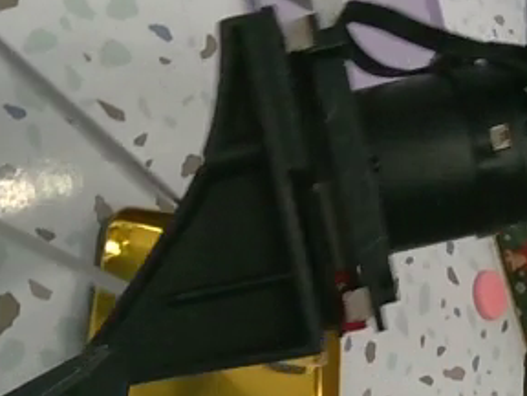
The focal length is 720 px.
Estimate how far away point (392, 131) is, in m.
0.218
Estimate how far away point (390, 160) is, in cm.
21.8
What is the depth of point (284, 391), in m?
0.455
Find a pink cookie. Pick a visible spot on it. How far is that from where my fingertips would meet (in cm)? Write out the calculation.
Where the fingertips would meet: pixel (321, 358), depth ≈ 14.8 cm
Pink cookie: pixel (489, 294), depth ≈ 65.6 cm
Forward = object depth − fingertip depth = 65.6 − 14.8 = 50.8 cm
Right of the fingertips ≈ 12.6 cm
Down from the fingertips ≈ 2.5 cm
Distance = √(forward² + right² + down²) = √(50.8² + 12.6² + 2.5²) = 52.4 cm
